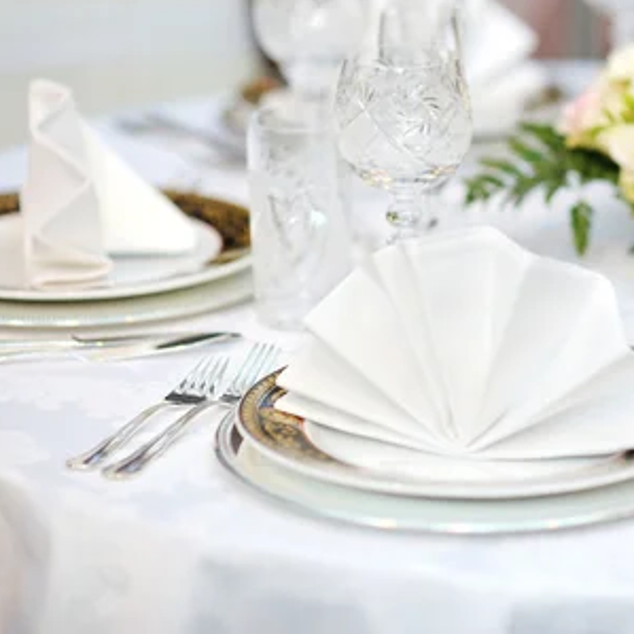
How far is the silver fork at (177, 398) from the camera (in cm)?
163.7
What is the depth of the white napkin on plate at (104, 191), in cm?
184.3
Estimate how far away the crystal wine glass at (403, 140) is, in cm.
170.4
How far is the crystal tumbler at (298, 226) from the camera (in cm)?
182.4
